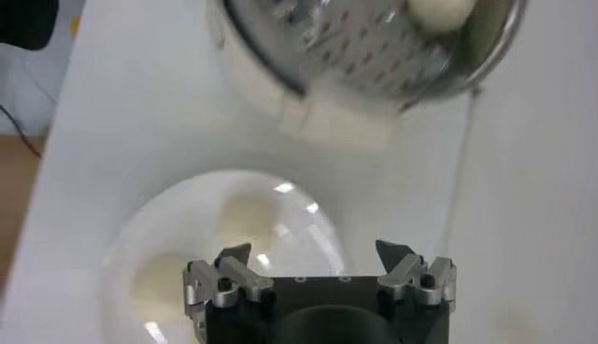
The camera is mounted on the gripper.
<question>How far back from the lens is the point at <383, 138>? A rough figure will do. Write numbers in words.</question>
<answer>twenty-six centimetres</answer>
<question>For the point at <346, 232> and the point at <166, 30>, whose distance to the camera is larger?</question>
<answer>the point at <346, 232></answer>
<question>Range to the point at <228, 128>? A rough figure will do. Write numbers in words.</question>
<answer>forty-one centimetres</answer>
